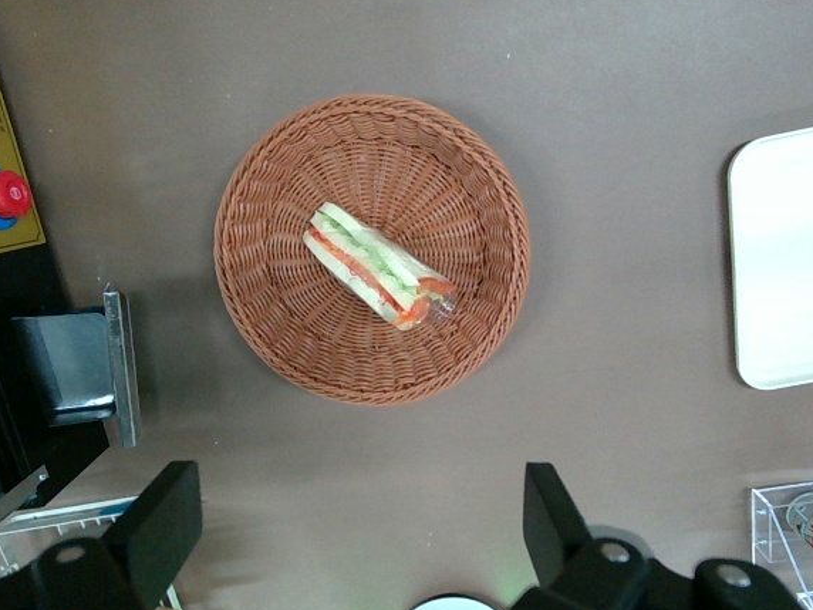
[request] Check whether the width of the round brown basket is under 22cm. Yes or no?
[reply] no
